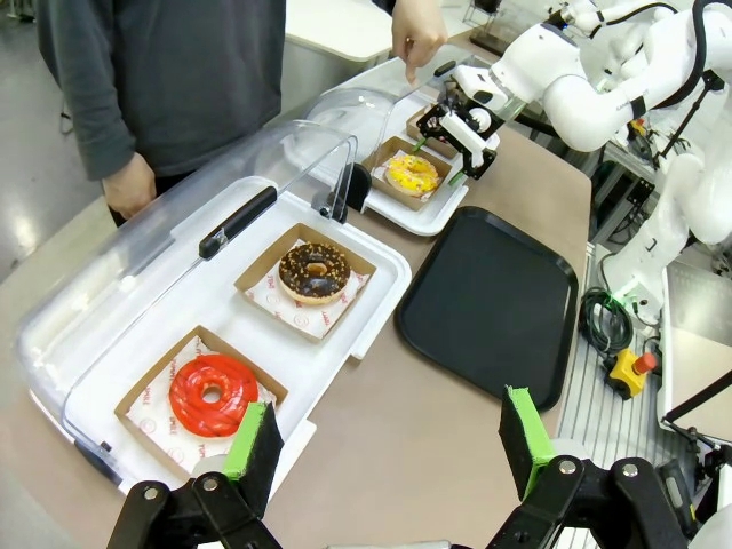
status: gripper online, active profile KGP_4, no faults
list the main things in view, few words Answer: donuts, cardboard boxes, display cases, tray, robot arms, person
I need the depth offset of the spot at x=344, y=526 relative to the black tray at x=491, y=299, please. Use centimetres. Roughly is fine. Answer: -25 cm
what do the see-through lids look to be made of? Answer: They look like clear plastic.
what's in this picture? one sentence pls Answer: A gripper camera looks down on a table with donuts in boxes inside clear-lidded display cases, an empty tray beside them, a robot arm at the far end and a person standing on the left.
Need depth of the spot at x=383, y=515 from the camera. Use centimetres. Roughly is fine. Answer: 39 cm
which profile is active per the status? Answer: The active profile is KGP_4.
